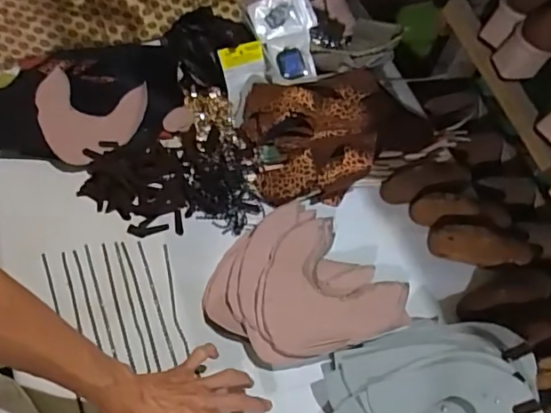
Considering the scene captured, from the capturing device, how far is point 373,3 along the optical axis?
112.4 centimetres

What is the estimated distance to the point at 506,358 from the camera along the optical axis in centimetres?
62.6

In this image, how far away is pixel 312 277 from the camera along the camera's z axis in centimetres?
71.0

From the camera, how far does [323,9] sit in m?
0.948

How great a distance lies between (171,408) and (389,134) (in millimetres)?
506

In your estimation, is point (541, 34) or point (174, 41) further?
point (174, 41)

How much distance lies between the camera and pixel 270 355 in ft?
2.127

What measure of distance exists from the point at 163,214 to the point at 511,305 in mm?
469

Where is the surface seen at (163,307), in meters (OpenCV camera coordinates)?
(-0.151, 0.134, 0.680)

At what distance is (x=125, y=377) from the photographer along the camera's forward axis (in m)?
0.493

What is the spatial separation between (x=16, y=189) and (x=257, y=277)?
375 mm

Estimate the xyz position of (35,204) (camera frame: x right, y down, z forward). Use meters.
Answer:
(-0.349, -0.002, 0.726)

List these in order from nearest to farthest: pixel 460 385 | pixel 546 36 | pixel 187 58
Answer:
pixel 460 385 → pixel 546 36 → pixel 187 58

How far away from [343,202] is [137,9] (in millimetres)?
524

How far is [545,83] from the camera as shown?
803 mm

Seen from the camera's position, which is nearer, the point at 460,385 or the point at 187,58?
the point at 460,385

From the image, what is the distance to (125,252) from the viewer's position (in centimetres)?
71.1

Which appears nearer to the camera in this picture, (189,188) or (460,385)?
(460,385)

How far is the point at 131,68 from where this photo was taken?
0.836 metres

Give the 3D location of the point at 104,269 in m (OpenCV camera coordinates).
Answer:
(-0.235, 0.086, 0.692)

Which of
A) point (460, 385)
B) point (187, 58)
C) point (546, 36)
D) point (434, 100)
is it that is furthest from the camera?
point (434, 100)

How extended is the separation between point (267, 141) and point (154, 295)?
0.275 meters

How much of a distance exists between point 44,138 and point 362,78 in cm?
48.4
